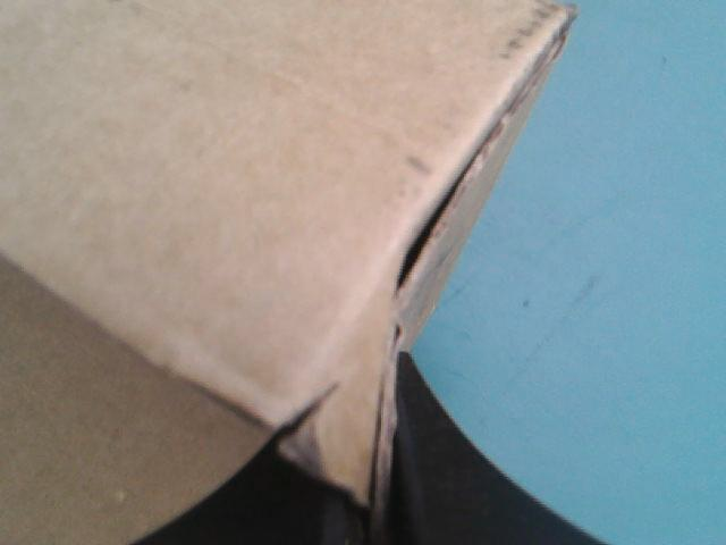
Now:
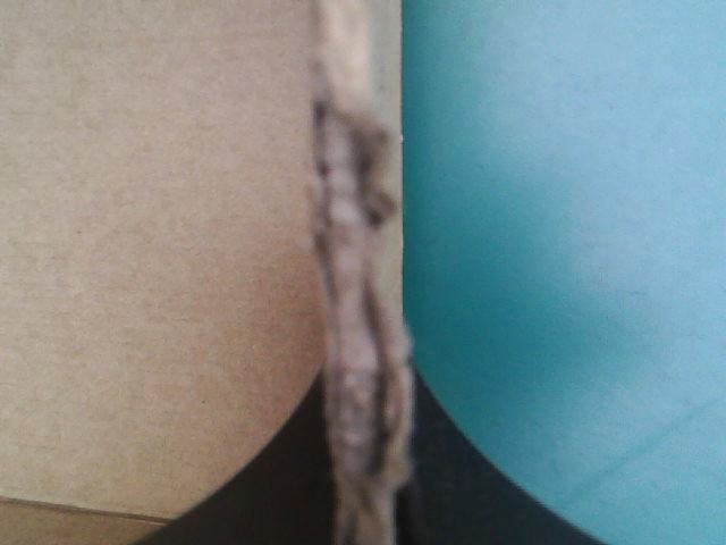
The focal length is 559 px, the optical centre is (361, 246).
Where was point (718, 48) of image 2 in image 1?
[627, 17]
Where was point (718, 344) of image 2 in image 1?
[621, 146]
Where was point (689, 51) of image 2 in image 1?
[616, 16]
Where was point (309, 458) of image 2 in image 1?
on the gripper
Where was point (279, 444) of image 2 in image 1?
on the gripper
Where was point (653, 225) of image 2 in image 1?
[598, 87]
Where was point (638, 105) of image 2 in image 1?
[595, 34]
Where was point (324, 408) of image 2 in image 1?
on the gripper
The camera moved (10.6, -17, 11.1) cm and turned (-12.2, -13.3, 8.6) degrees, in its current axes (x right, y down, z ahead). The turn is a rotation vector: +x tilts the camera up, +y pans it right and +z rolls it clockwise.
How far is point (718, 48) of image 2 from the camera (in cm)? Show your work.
Match in image 1: (627, 17)
Lens distortion: small
Corrected for the turn = (627, 17) rotated by (12.2, 13.3, -8.6) degrees = (804, -256)
Parallax in y = -256 - 48 = -304 px
Pixels from centre = -256 - 246 = -502 px
Depth = (focal length * move down - pixels from centre * move ahead) / parallax = (559 * (-17) - (-502) * 11.1) / (-304) = (-9503 - (-5572.2)) / (-304) = -3930.8 / (-304) = 12.9 cm
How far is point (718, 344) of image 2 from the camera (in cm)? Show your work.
Match in image 1: (621, 146)
Lens distortion: small
Corrected for the turn = (621, 146) rotated by (12.2, 13.3, -8.6) degrees = (798, -71)
Parallax in y = -71 - 344 = -415 px
Pixels from centre = -71 - 246 = -317 px
Depth = (focal length * move down - pixels from centre * move ahead) / parallax = (559 * (-17) - (-317) * 11.1) / (-415) = (-9503 - (-3518.7)) / (-415) = -5984.3 / (-415) = 14.4 cm
